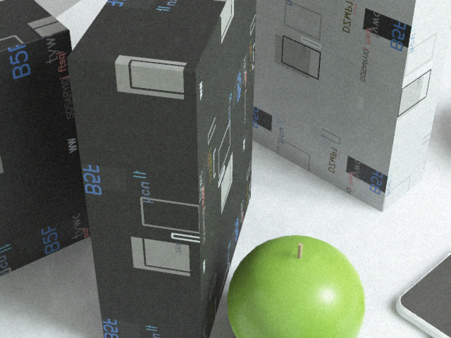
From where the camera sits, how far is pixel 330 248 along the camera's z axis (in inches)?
19.25

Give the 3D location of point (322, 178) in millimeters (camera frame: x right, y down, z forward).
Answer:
(76, 7, 651)

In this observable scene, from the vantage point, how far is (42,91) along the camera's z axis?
1.670ft

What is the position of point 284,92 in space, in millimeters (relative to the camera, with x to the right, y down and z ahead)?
(45, -58, 636)

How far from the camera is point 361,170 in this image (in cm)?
61.5

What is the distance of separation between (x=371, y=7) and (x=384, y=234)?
0.166 metres

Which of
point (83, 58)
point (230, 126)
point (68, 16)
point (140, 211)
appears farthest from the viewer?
point (68, 16)

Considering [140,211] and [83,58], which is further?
[140,211]

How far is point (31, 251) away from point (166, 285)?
0.457ft

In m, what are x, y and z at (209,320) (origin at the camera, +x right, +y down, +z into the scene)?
(-0.010, 0.094, 0.517)

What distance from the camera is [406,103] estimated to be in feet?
1.861

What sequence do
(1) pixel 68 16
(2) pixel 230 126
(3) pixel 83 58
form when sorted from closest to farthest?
(3) pixel 83 58
(2) pixel 230 126
(1) pixel 68 16

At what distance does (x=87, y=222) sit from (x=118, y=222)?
144 mm

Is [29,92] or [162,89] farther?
[29,92]

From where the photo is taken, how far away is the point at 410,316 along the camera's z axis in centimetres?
53.3

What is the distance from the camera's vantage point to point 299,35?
59.7 centimetres

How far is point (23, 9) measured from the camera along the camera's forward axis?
517 mm

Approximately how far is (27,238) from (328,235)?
8.34 inches

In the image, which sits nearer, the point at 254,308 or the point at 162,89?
the point at 162,89

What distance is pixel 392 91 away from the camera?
55.9 cm

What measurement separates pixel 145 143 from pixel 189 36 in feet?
0.187

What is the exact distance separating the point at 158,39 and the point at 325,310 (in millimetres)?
175

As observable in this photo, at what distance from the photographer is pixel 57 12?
2.348m
